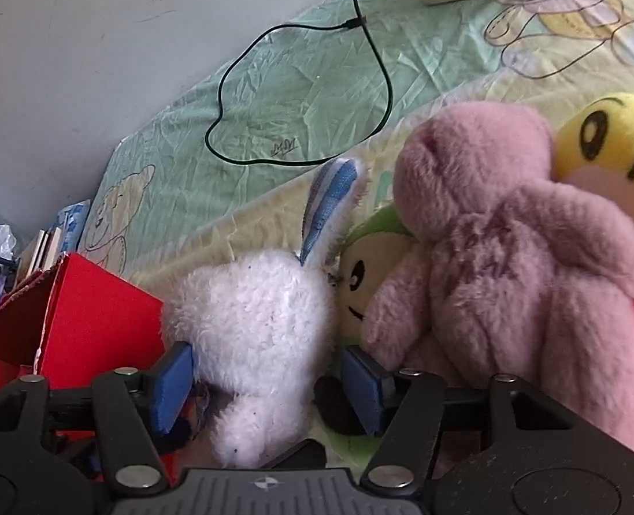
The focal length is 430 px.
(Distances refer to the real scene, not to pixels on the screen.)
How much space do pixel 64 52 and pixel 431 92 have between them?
56.2 cm

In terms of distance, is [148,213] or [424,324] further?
[148,213]

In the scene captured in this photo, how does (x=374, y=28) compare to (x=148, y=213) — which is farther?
(x=148, y=213)

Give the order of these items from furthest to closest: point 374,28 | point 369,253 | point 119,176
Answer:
point 119,176
point 374,28
point 369,253

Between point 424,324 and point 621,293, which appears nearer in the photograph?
point 621,293

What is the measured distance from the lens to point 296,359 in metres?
0.138

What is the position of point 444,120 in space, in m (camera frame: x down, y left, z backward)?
(-0.046, -0.044, -0.137)

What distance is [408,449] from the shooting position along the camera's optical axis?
0.217 feet

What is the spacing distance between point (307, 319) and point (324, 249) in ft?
0.110

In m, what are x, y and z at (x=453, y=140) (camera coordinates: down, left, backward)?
(-0.038, -0.045, -0.133)

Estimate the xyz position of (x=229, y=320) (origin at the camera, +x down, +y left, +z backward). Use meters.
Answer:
(0.020, 0.028, -0.135)

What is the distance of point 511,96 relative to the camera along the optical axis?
265 millimetres

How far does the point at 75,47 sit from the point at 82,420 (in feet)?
2.149

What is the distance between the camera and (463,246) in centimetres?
13.0

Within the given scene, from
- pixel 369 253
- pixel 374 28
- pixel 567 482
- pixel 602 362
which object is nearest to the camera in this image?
pixel 567 482

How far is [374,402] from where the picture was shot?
0.320 ft

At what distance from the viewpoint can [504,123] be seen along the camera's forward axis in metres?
0.132

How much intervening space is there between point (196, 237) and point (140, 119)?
1.267ft

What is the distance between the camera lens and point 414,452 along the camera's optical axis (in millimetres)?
65

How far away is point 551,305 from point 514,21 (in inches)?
11.73

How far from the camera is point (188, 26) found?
1.733 feet

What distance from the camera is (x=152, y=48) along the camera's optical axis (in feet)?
1.811

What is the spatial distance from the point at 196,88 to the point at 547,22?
489 millimetres
